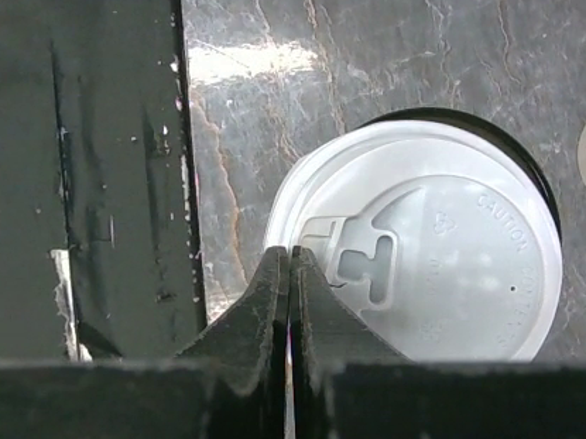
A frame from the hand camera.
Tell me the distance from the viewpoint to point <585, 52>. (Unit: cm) roughly 27 cm
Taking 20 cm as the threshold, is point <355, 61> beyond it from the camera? yes
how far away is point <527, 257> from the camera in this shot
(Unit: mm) roughly 158 mm
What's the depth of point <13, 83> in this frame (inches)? roughly 10 in
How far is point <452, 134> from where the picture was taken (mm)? roughly 156 mm
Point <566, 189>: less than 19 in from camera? yes
